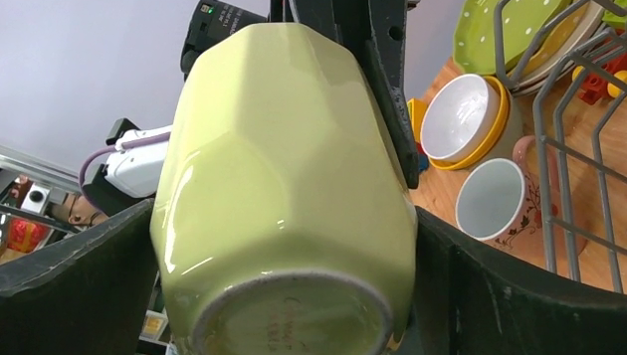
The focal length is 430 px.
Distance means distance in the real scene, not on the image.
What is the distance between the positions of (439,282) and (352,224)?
31 mm

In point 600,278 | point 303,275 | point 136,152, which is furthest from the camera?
point 136,152

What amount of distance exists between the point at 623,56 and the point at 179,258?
47.9 centimetres

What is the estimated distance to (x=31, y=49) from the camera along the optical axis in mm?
720

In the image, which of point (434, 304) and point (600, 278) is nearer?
point (434, 304)

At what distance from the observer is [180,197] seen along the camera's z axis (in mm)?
101

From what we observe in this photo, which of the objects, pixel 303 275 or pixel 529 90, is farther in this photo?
pixel 529 90

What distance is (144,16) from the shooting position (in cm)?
70.9

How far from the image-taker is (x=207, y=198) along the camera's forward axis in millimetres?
98

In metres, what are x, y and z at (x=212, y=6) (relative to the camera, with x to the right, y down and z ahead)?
(-0.069, -0.116, 0.281)

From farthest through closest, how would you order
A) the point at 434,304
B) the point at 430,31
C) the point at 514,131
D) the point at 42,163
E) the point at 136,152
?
the point at 42,163, the point at 430,31, the point at 514,131, the point at 136,152, the point at 434,304

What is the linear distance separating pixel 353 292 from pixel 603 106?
0.468 meters

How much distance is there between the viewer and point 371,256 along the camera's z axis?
9.3cm

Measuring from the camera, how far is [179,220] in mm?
98

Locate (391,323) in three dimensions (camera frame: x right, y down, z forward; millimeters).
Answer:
(18, 34, 102)

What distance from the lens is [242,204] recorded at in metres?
0.095

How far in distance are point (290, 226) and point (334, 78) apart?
0.214 feet

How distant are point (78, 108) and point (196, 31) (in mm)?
637

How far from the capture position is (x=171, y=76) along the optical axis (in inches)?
30.37

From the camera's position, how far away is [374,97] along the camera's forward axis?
167 millimetres

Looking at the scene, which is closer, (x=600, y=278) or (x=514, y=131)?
(x=600, y=278)

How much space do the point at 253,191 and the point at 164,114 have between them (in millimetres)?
780

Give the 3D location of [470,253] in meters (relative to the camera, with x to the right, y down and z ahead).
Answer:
(0.034, 0.017, 0.096)
